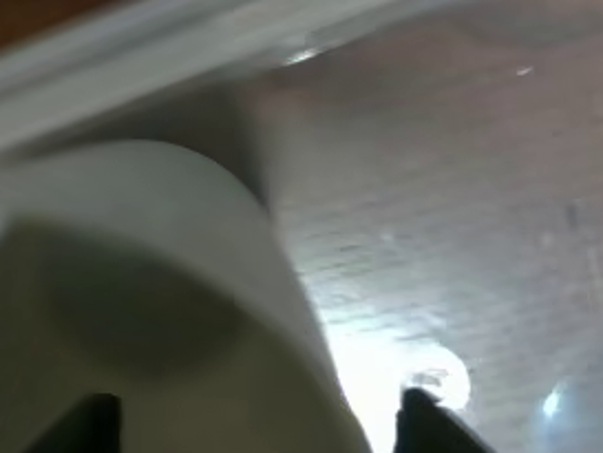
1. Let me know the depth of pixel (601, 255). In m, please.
I'd say 0.164 m.
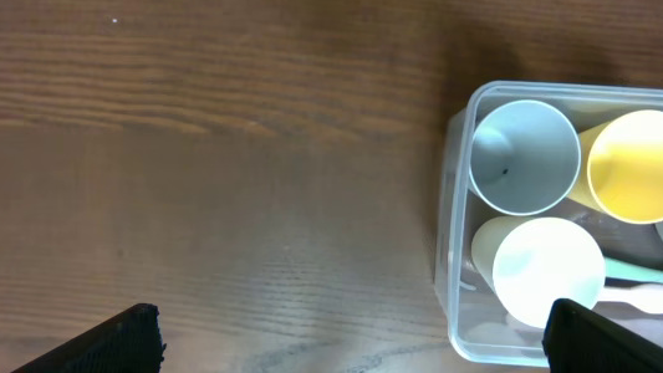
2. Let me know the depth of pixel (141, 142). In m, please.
I'd say 0.362 m.
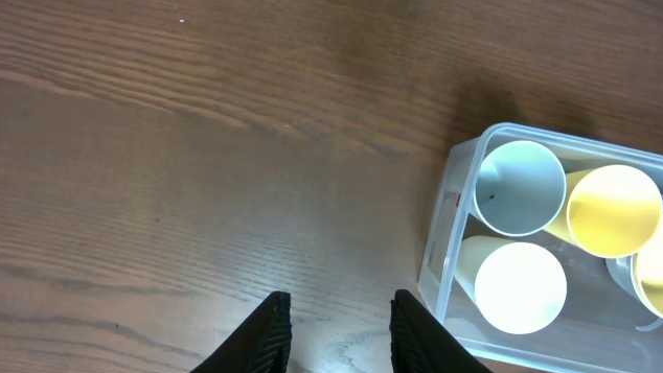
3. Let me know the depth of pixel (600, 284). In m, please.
I'd say 0.371 m.
